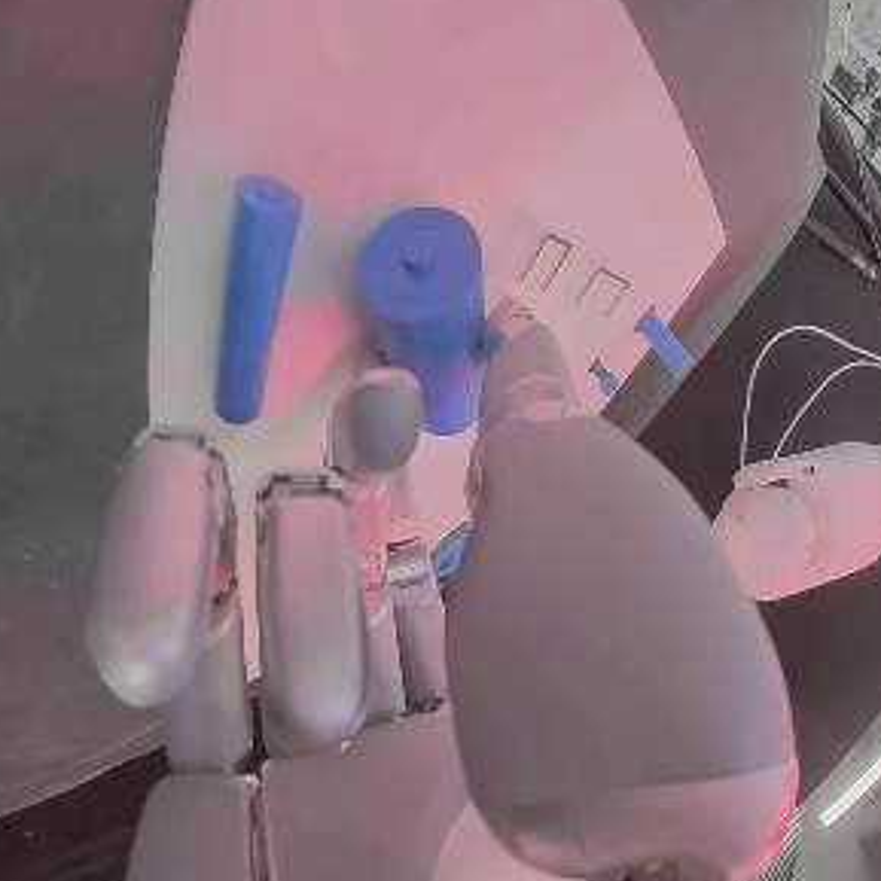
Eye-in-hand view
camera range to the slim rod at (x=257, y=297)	8cm
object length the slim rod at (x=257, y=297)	5cm
